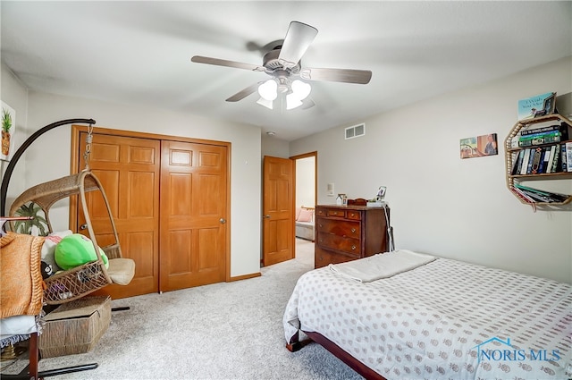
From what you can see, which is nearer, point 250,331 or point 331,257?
point 250,331

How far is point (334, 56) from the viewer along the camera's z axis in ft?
6.28

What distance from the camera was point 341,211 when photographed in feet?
9.93

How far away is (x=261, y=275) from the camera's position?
151 inches

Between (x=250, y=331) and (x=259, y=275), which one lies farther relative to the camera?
(x=259, y=275)

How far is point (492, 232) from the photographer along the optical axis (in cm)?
228

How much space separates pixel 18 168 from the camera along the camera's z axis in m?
2.40

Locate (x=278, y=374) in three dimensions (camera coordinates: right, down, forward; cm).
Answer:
(-5, 129, 168)

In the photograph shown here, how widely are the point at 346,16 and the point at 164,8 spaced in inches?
43.2

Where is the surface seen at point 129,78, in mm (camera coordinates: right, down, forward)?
(-1486, -1059, 2270)

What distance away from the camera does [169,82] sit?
236 cm

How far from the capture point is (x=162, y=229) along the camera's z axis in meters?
3.17

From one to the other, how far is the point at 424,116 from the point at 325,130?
1618 millimetres

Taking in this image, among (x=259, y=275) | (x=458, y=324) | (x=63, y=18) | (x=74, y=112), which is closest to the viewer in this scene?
(x=458, y=324)

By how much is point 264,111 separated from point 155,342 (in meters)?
2.72

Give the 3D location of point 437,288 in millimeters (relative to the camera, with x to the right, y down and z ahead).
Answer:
(1066, 692, 1686)

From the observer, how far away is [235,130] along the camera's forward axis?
12.1ft

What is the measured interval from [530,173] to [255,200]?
3158mm

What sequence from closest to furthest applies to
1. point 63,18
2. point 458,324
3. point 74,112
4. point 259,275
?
point 458,324, point 63,18, point 74,112, point 259,275

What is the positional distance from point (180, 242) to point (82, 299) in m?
1.25

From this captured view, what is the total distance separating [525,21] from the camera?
1.53m

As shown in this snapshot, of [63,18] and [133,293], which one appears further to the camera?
[133,293]

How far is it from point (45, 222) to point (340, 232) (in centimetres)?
315
